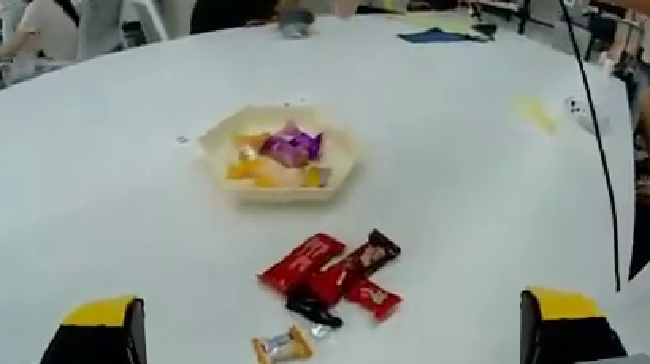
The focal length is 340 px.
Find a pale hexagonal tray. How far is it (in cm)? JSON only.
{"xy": [340, 155], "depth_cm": 45.2}
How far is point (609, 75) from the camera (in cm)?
124.0
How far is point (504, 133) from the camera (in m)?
0.566
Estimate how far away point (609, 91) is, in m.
0.974
